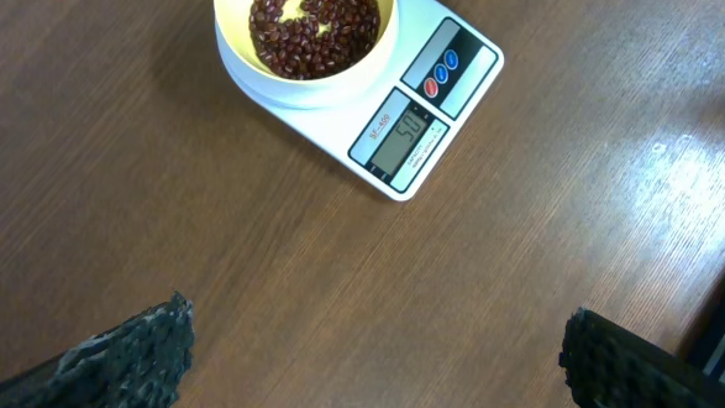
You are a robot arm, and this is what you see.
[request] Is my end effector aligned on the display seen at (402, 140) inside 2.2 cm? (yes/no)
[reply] no
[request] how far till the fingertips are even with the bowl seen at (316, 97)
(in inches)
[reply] 8.8 in
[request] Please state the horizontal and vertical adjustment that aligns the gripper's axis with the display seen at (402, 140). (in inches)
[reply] 0.5 in to the right, 1.4 in down
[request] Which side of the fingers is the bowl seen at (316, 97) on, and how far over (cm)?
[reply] 5.0 cm to the left
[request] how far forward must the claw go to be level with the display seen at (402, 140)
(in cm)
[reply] 23.2 cm
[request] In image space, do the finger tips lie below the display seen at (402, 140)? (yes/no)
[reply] yes
